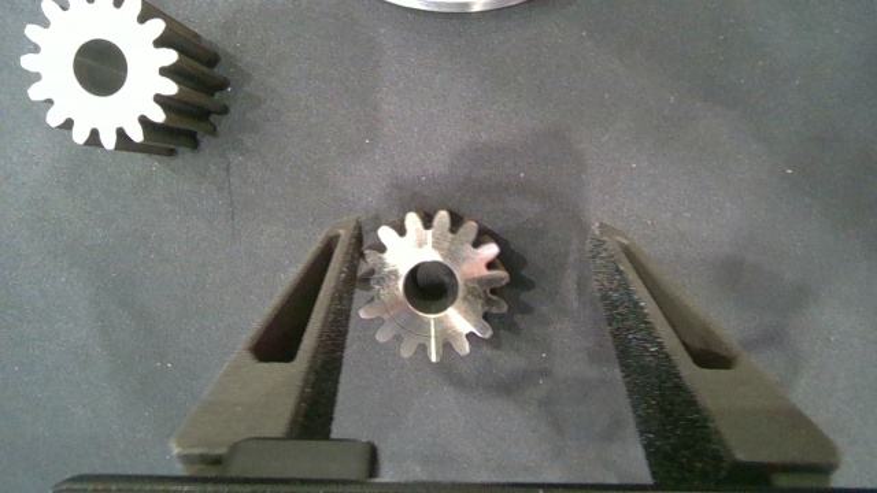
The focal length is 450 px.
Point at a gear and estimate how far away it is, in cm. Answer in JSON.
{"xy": [421, 301], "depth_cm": 12.8}
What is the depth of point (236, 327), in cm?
14.8
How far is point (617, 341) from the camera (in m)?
0.10
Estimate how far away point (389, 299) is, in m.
0.12
